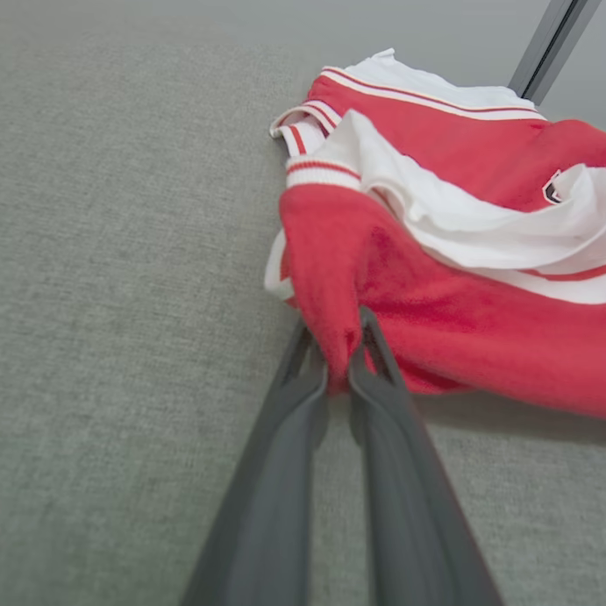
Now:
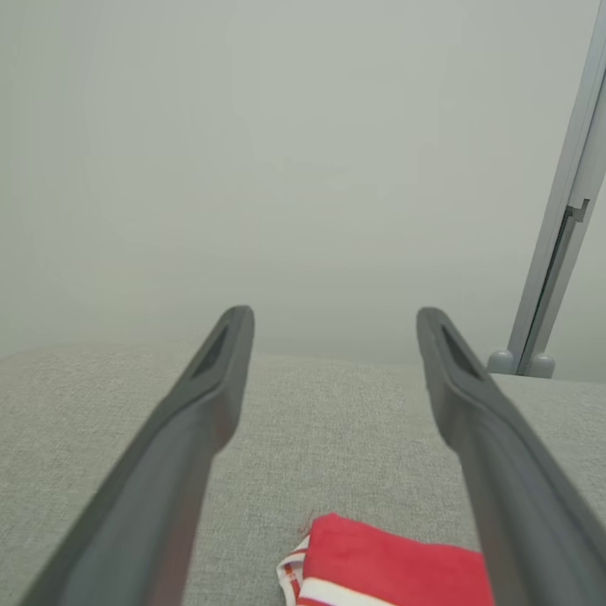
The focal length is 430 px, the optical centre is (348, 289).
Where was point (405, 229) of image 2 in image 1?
out of view
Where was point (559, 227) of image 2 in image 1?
out of view
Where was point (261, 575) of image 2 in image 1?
[250, 134]
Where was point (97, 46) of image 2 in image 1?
out of view
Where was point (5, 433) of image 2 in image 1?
out of view
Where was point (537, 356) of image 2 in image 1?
hidden
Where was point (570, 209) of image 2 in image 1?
out of view
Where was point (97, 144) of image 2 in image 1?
out of view
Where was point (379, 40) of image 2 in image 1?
out of view
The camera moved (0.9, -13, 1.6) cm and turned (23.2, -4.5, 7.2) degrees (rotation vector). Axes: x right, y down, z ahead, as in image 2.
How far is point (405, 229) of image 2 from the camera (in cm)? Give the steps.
In image 1: out of view, so can't triangulate
Depth by eye ≈ 66.3 cm
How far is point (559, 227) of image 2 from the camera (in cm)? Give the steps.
In image 1: out of view, so can't triangulate
Depth by eye ≈ 65.8 cm
